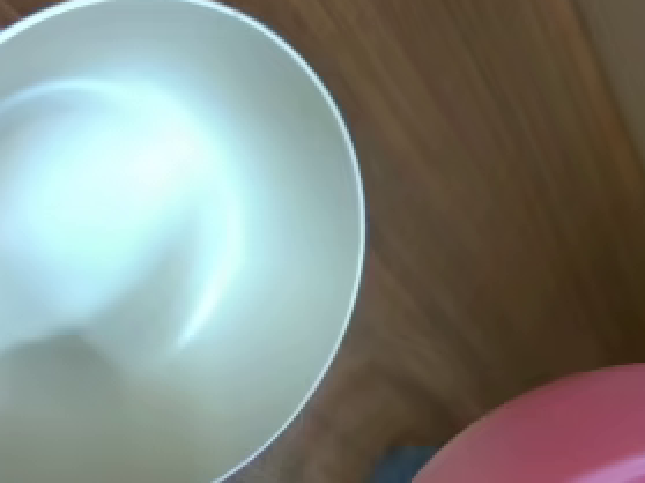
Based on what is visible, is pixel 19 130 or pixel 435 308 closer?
pixel 19 130

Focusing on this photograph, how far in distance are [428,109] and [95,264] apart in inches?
9.16

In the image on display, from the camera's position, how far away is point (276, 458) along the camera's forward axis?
1.413 feet

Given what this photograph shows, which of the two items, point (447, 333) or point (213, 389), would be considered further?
point (447, 333)

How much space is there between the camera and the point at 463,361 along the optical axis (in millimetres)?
527

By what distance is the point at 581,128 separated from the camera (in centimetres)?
56.0

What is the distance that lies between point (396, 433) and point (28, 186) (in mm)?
307

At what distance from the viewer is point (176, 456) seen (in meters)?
0.277

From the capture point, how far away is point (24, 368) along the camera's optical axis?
0.283m

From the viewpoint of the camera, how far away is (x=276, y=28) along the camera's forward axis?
1.234 ft

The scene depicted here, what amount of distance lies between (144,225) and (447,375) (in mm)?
282

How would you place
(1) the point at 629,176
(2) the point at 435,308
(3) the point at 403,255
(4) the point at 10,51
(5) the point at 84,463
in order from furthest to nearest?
(1) the point at 629,176, (2) the point at 435,308, (3) the point at 403,255, (5) the point at 84,463, (4) the point at 10,51

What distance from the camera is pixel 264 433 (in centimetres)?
28.3

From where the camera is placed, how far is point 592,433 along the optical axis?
0.079 metres

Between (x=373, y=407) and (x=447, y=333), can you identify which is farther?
(x=447, y=333)

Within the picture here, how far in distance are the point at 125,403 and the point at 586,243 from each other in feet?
1.388

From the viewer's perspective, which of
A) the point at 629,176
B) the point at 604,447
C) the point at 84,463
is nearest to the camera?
the point at 604,447

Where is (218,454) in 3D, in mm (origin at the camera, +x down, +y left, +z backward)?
(80, 39, -279)

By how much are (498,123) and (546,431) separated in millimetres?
435

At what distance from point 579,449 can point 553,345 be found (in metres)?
0.553

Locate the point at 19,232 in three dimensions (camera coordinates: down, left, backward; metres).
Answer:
(-0.003, 0.108, -0.278)

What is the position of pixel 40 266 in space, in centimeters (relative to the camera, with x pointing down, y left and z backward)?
(1.0, 10.4, -28.6)

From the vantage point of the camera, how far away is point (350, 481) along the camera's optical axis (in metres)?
0.476
